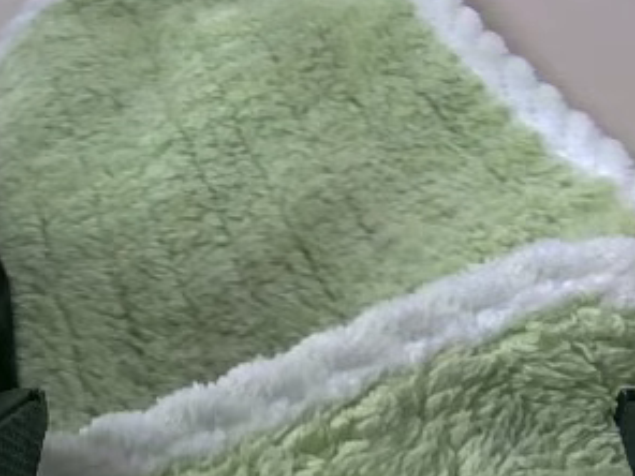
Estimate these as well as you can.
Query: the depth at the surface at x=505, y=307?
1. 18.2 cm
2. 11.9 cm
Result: 2. 11.9 cm
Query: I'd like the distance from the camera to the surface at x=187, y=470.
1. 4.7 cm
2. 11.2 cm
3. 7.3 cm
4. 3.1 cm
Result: 2. 11.2 cm
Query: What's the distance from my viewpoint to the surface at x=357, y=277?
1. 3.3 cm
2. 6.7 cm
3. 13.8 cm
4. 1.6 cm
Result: 3. 13.8 cm
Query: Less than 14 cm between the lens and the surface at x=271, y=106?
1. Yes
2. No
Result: 2. No
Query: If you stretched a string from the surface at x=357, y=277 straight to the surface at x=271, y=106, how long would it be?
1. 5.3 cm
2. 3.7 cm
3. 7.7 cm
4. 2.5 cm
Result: 1. 5.3 cm
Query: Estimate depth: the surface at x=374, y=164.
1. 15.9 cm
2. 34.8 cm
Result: 1. 15.9 cm
